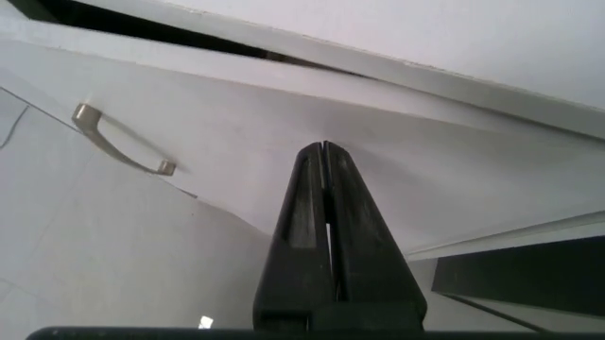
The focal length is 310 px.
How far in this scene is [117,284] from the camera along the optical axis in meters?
0.994

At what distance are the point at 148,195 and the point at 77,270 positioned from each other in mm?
333

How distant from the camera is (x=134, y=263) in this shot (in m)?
1.009

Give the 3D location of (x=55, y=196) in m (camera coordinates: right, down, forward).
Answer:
(-0.891, 0.104, 1.109)

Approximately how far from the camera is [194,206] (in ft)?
3.418

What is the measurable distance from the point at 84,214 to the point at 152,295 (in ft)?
1.284

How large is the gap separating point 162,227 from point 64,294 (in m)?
0.378

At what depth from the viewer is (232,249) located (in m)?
0.991

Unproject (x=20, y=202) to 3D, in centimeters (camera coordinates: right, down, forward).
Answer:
(-102.5, 12.6, 111.6)

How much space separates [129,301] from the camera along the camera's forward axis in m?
0.973

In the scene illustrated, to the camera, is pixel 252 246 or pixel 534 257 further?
pixel 252 246

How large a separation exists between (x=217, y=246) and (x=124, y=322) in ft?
1.142

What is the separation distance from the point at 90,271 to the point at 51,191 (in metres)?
0.349

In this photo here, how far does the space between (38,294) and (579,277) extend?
1.400m

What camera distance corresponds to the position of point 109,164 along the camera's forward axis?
1117 mm

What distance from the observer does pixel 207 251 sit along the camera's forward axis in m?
0.996

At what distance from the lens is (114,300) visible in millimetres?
979

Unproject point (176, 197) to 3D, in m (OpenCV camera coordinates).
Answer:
(-0.428, 0.101, 1.054)

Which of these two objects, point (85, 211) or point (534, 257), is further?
point (85, 211)

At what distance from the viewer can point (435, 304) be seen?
886mm
